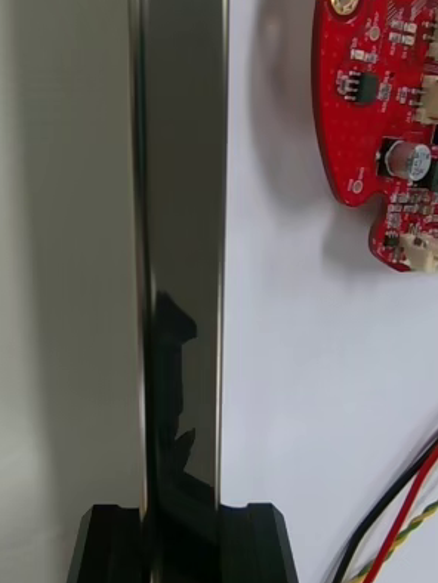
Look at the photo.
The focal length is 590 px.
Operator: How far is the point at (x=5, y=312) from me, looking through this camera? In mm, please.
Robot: It's 111 mm away.
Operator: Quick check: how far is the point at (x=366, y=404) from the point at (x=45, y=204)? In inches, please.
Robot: My estimate is 4.5 in.
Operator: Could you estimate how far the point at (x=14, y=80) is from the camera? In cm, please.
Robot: Approximately 9.5 cm.
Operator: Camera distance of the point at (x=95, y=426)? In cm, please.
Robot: It's about 13.0 cm away.
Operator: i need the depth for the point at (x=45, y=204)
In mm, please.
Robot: Close to 106 mm.
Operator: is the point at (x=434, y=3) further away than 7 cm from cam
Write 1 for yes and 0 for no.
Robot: 1
